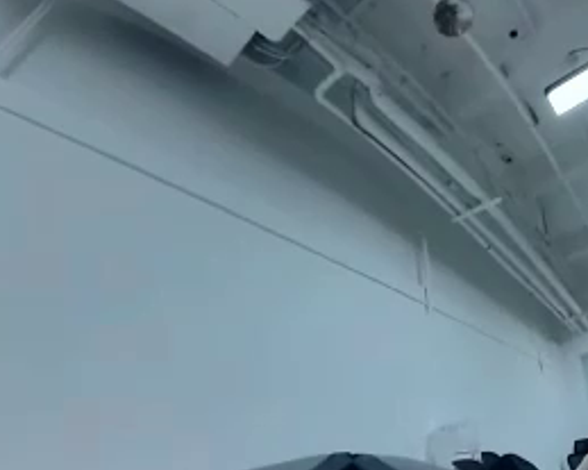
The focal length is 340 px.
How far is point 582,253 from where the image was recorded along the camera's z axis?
367.8 cm

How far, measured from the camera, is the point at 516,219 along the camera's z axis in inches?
119.13

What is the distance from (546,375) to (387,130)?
385.3 centimetres

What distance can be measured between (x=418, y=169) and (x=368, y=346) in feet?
3.744

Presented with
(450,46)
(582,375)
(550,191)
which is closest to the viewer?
(450,46)

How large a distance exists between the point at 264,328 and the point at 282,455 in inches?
20.73

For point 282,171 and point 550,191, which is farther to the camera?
point 550,191

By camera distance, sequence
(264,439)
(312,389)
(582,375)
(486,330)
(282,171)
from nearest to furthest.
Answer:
1. (264,439)
2. (312,389)
3. (282,171)
4. (486,330)
5. (582,375)

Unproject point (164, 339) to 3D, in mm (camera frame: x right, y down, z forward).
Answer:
(-461, 354, 1156)

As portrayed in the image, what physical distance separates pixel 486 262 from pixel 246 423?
10.831 feet

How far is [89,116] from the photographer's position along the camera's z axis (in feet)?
4.468

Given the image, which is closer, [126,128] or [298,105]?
[126,128]

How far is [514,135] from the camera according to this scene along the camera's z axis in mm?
2866

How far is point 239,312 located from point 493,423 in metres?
2.319

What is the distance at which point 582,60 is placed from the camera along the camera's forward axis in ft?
5.896

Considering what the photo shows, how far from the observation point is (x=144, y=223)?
4.297 feet

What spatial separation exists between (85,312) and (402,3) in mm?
2487

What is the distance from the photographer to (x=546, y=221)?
3629 mm

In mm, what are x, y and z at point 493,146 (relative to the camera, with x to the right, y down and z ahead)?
(1917, -928, 3011)

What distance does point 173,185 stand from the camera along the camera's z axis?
1.471 meters

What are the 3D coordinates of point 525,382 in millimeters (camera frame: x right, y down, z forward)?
(2417, 1522, 2874)

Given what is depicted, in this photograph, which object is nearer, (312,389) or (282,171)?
(312,389)

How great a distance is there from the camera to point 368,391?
159.8cm
